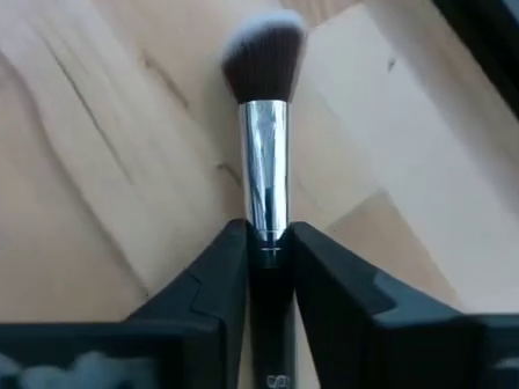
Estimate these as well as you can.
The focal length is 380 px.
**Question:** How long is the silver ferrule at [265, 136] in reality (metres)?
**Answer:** About 0.043 m

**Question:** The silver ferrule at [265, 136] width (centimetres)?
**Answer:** About 1.1 cm

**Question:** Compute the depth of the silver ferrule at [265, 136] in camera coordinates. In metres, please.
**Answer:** About 0.098 m

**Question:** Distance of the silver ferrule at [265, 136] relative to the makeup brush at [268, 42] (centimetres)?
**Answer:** About 2.6 cm

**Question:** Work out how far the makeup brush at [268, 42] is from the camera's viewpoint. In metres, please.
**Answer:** About 0.101 m

